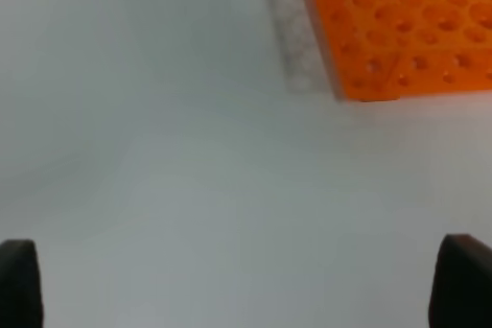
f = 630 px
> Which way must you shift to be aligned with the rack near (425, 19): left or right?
right
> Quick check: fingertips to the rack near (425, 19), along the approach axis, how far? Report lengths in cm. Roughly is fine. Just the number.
35
